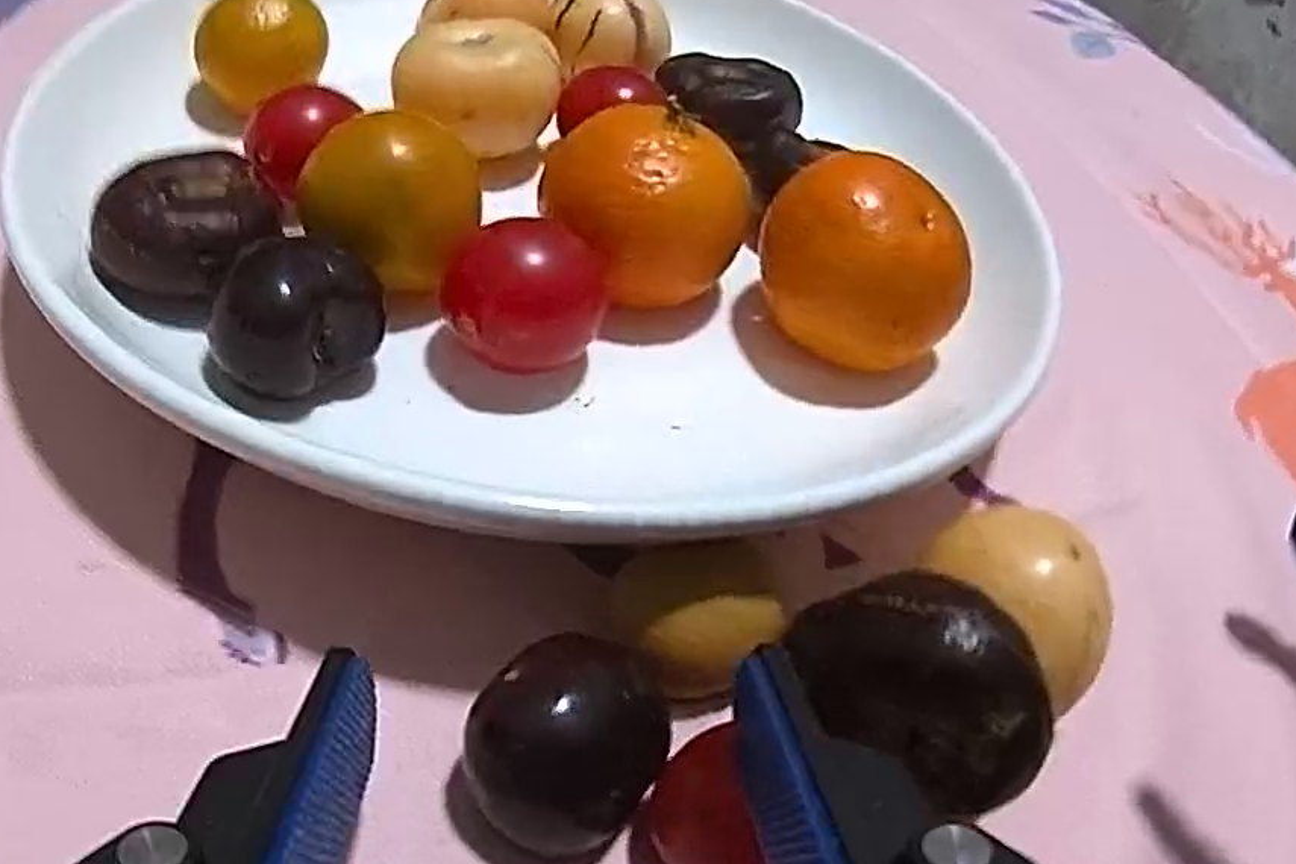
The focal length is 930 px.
Question: How far should the jaws open to grab the red tomato seen at (x=526, y=282) in m? A rough figure will do.
Answer: 0.03 m.

Question: If you stretched a string from the red tomato seen at (x=526, y=282) straight to the white plate seen at (x=694, y=420), how long would it be?
A) 0.09 m B) 0.04 m
Answer: B) 0.04 m

Question: As seen in the photo, which lies farther from the camera: the dark plum seen at (x=567, y=734) or the white plate seen at (x=694, y=420)?
A) the dark plum B) the white plate
Answer: B) the white plate

